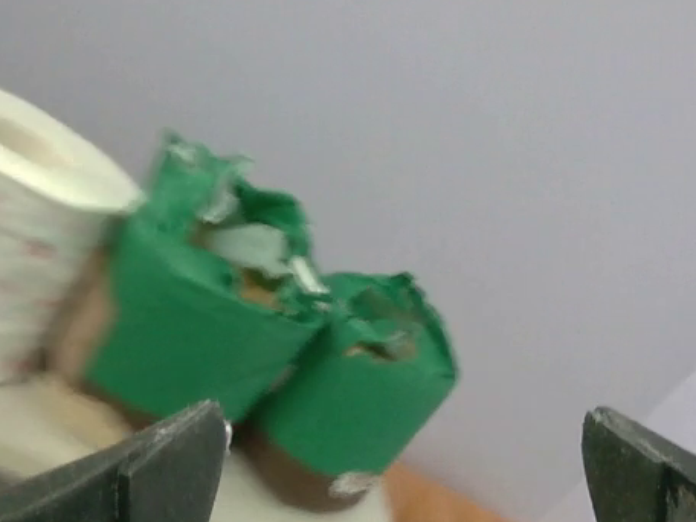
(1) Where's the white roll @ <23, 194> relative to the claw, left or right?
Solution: Left
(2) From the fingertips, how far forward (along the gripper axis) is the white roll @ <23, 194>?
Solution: 12.4 centimeters
